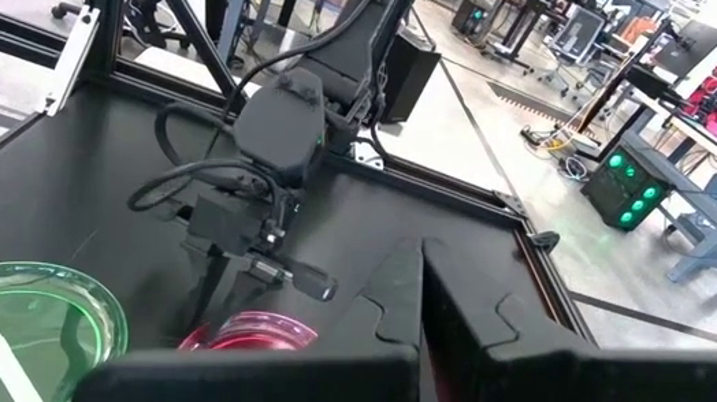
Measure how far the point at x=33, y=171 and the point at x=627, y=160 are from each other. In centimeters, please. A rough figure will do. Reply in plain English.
The point at x=627, y=160 lies at a distance from the point at x=33, y=171 of about 361 centimeters.

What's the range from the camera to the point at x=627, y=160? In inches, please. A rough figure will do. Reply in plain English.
The depth of the point at x=627, y=160 is 126 inches.

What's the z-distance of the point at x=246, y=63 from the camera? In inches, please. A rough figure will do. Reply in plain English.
The point at x=246, y=63 has a depth from the camera of 100 inches.

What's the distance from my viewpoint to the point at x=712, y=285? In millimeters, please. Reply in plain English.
Seen from the camera, the point at x=712, y=285 lies at a depth of 3047 millimeters.

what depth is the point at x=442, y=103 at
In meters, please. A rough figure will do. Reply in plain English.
The point at x=442, y=103 has a depth from the camera of 3.71 meters.

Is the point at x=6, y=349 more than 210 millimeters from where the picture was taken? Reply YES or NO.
YES

